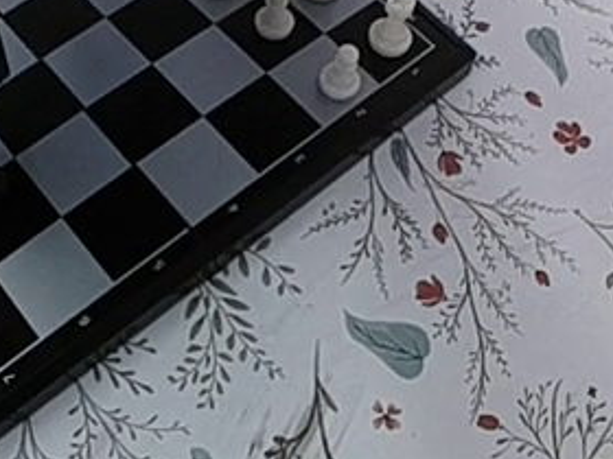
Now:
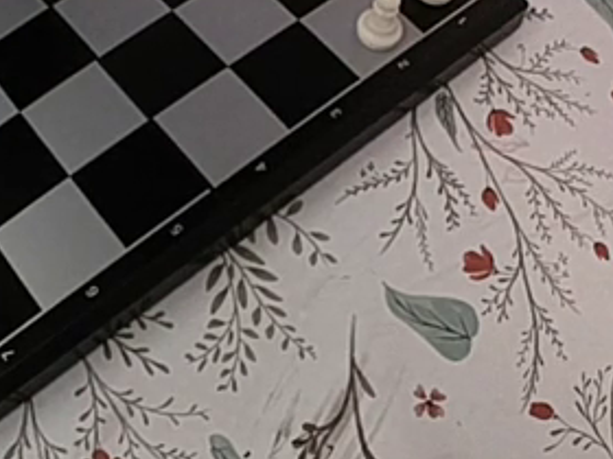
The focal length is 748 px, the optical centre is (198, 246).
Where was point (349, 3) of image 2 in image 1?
[312, 56]
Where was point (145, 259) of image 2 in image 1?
[131, 291]
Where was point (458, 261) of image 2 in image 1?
[411, 289]
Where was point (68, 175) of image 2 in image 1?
[60, 216]
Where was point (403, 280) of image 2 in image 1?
[362, 308]
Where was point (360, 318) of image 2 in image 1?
[323, 342]
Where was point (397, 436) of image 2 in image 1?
[358, 446]
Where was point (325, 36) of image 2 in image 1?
[290, 87]
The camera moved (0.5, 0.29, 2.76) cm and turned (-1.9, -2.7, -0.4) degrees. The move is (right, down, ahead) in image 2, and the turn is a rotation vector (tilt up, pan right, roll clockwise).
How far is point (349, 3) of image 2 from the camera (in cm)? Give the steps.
Same point in image 1: (312, 56)
Lens distortion: too large to triangulate
Depth by eye: about 25.3 cm
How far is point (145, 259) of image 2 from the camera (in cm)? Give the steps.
Same point in image 1: (131, 291)
Lens distortion: small
Corrected for the turn = (131, 291) rotated by (1.9, 2.7, 0.4) degrees = (166, 266)
Shift in x = 166 - 145 = 21 px
Pixels from centre = 166 - 198 = -32 px
Depth = (focal length * move right - pixels from centre * move ahead) / shift = (748 * 0.5 - (-32) * 2.76) / 21 = (374 - (-88.32)) / 21 = 462.32 / 21 = 22.0 cm
